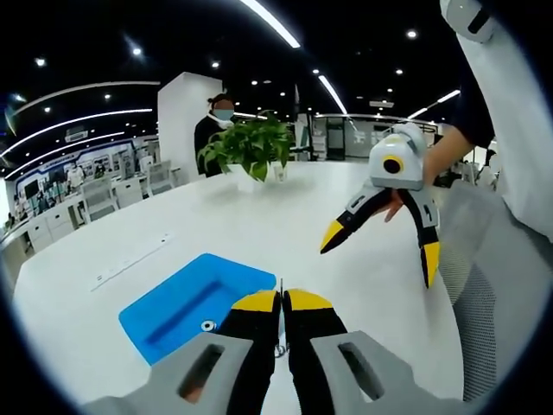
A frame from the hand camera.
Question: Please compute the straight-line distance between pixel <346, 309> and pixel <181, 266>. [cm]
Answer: Roughly 28.8cm

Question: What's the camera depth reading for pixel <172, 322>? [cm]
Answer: Roughly 17.1cm

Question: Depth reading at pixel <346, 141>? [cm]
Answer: Roughly 522.6cm

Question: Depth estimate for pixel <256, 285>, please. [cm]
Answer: Roughly 21.4cm

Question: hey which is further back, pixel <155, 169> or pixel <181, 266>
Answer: Pixel <155, 169>

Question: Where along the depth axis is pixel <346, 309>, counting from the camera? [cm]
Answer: Roughly 19.7cm

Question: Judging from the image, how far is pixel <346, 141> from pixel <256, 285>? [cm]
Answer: Roughly 587.6cm

